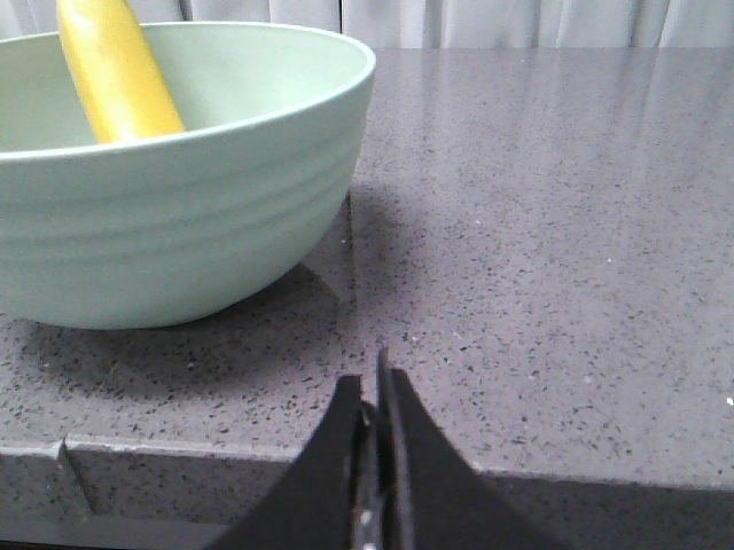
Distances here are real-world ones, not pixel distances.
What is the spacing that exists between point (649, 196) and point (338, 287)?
0.657 feet

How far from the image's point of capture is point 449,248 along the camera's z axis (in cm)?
28.9

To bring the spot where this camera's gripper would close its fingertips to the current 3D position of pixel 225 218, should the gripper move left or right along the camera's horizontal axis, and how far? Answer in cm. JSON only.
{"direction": "left", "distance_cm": 4.7}

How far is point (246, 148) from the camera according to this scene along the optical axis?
168 mm

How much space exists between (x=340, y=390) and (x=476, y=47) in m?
0.69

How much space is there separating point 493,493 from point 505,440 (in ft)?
0.39

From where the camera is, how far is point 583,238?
0.963 ft

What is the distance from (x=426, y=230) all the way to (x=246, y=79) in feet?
0.42

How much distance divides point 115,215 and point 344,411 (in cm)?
10.2

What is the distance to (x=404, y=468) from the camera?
79 millimetres

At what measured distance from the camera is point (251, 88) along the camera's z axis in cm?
30.9

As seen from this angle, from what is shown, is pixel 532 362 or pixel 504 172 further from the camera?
pixel 504 172

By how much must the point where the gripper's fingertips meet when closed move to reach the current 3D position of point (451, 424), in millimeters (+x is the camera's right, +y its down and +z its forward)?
(26, 23, 73)

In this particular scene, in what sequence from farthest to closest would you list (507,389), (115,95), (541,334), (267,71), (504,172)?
(504,172) > (267,71) > (115,95) > (541,334) > (507,389)

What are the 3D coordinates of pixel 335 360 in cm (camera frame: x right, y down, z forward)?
(-1.1, 3.8, 21.8)

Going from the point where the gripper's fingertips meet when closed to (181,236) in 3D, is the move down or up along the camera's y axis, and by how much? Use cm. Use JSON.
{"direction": "up", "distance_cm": 4.0}

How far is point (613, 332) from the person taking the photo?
22.8 cm

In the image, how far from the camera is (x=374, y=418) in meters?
0.10

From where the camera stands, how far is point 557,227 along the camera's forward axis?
305 millimetres

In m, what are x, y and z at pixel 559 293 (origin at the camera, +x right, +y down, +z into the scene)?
(0.087, 0.014, 0.252)

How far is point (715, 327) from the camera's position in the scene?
0.23 metres

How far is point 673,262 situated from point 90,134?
1.004ft

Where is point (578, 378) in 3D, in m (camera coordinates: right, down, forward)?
(0.078, 0.042, 0.206)

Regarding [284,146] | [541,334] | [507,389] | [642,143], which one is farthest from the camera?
[642,143]

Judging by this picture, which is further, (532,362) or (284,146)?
(532,362)

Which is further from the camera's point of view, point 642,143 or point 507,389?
point 642,143

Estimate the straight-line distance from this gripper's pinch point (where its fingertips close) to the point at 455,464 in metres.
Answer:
0.04
